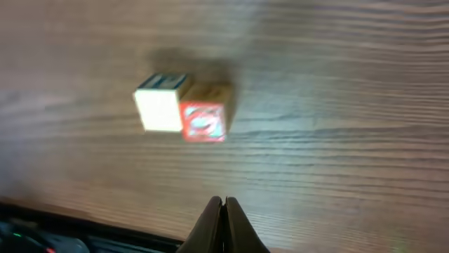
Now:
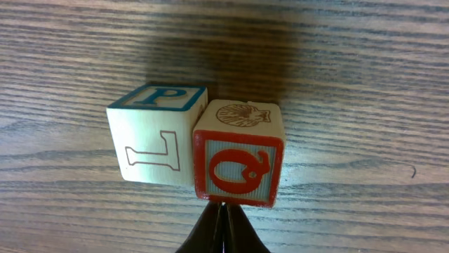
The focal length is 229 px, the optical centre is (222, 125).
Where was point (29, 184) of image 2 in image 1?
[88, 136]
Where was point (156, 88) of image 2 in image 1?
[161, 76]
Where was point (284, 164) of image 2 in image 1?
[239, 119]
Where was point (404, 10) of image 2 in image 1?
[291, 30]
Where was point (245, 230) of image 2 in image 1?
on the gripper
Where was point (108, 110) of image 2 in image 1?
[136, 91]
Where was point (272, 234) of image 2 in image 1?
[239, 164]
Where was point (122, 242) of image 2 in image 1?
[147, 173]
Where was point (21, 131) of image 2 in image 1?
[82, 103]
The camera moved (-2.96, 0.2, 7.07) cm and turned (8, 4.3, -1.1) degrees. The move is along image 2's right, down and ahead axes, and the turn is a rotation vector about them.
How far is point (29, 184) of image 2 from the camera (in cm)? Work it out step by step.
Same point in image 1: (88, 136)
Lens distortion: small
Corrected for the turn = (88, 136) rotated by (-8, -4.3, 1.1) degrees = (61, 167)
Disparity in x = 61 - 29 = 32 px
Pixels from centre = 61 - 222 = -161 px
Depth = (focal length * move right - pixels from centre * move ahead) / disparity = (229 * (-2.96) - (-161) * 7.07) / 32 = (-677.84 - (-1138.27)) / 32 = 460.43 / 32 = 14.4 cm
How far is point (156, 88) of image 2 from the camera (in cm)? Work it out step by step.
Same point in image 1: (161, 76)
Lens distortion: small
Corrected for the turn = (161, 76) rotated by (-8, -4.3, 1.1) degrees = (144, 107)
Disparity in y = 107 - 88 = 19 px
Pixels from centre = 107 - 125 = -18 px
Depth = (focal length * move down - pixels from centre * move ahead) / disparity = (229 * 0.2 - (-18) * 7.07) / 19 = (45.8 - (-127.26)) / 19 = 173.06 / 19 = 9.1 cm
